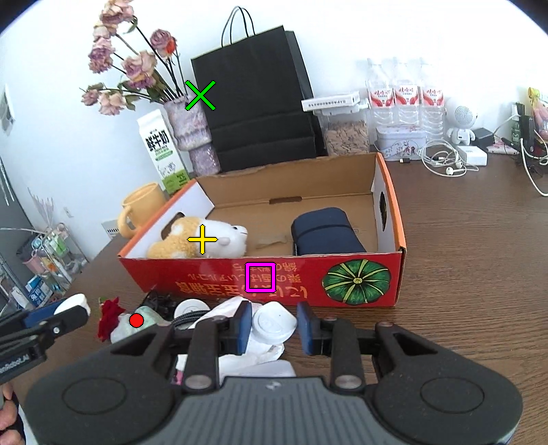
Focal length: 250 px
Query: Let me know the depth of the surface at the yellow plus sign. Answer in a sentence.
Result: The camera is 12.6 inches from the surface at the yellow plus sign.
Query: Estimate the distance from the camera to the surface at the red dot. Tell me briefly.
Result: Depth: 8.5 inches.
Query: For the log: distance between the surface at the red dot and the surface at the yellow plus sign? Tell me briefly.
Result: Roughly 5.5 inches in a straight line.
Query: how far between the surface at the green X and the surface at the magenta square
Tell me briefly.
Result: 20.6 inches or so.
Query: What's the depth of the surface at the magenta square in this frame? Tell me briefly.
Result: About 9.2 inches from the camera.
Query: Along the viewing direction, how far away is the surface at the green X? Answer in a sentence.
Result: It's about 20.7 inches away.
